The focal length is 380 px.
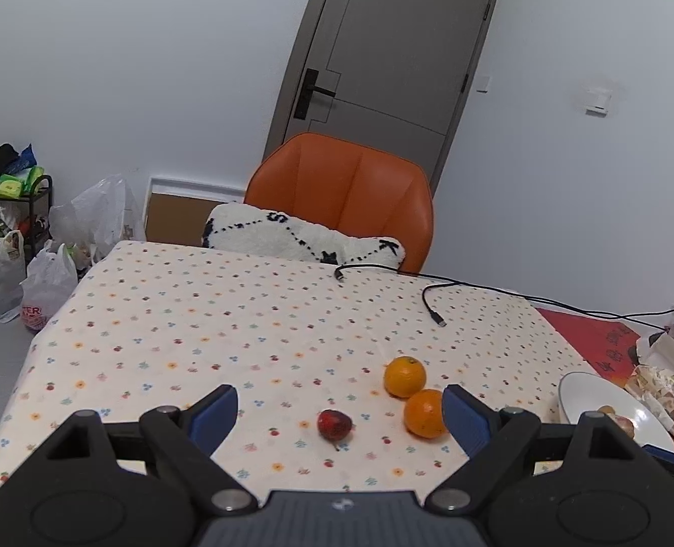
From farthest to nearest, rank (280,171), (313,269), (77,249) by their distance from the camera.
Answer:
(77,249), (280,171), (313,269)

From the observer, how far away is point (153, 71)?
1309 millimetres

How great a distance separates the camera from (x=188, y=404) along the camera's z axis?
0.831 feet

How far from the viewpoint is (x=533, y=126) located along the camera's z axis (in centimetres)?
127.4

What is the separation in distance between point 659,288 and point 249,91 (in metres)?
1.683

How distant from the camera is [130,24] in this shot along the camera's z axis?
1171mm

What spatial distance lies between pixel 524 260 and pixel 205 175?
1388mm

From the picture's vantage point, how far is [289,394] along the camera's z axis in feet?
0.977

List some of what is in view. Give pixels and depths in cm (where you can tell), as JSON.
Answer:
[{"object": "orange padded chair", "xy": [345, 191], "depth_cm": 98.5}, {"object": "worktop", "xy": [204, 317], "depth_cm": 36.0}, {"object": "black cable", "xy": [436, 317]}, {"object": "small dark red strawberry", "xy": [334, 425], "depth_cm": 25.5}, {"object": "round white ceramic plate", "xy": [590, 393], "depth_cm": 37.4}]

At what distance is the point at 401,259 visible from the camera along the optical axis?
89.5cm

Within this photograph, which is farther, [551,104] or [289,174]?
[551,104]

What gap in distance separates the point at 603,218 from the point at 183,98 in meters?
1.674

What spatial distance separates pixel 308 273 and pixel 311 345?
0.172m

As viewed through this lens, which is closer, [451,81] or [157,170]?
[157,170]

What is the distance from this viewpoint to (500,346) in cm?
48.2

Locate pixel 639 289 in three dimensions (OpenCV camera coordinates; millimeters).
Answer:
(860, 27, 811)

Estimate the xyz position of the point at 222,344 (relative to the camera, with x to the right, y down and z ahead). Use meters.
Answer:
(-0.107, 0.064, 0.331)

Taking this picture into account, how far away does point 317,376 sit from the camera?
32.8 centimetres
